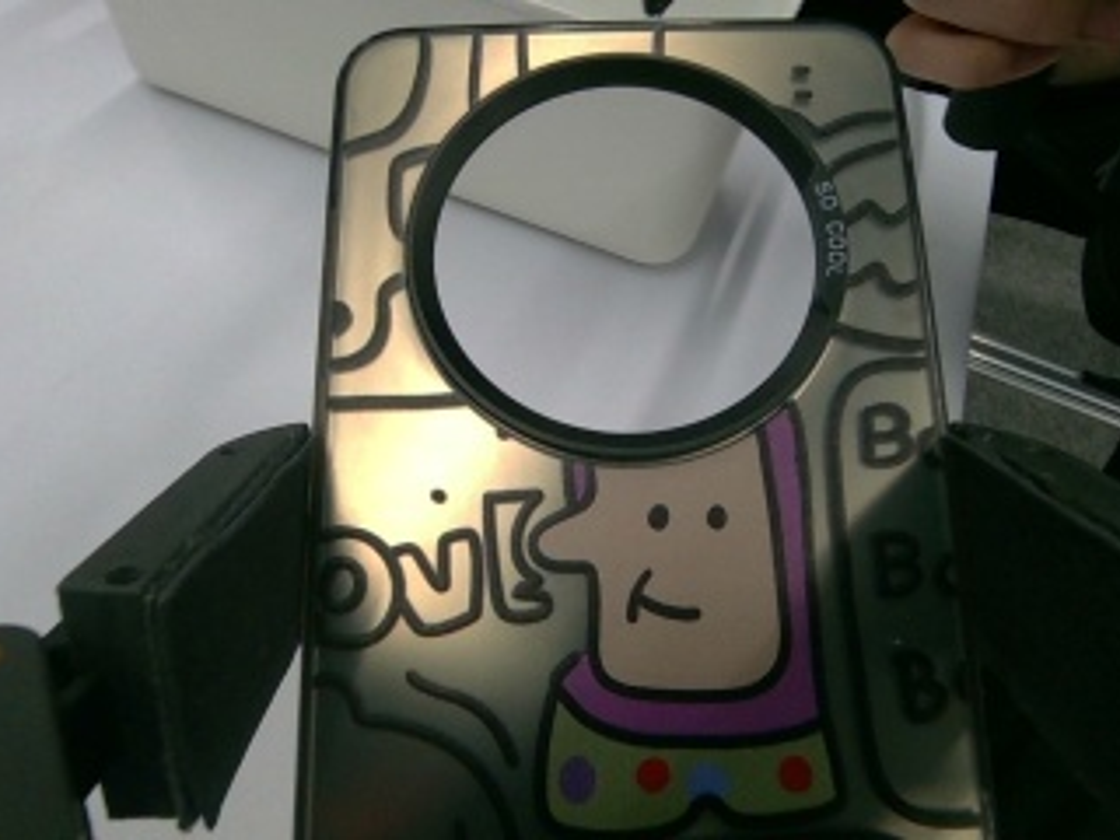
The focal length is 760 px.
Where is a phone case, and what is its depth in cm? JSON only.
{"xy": [638, 649], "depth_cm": 8.1}
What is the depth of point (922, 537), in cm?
8.4
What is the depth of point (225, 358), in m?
0.260
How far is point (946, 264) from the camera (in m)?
0.334
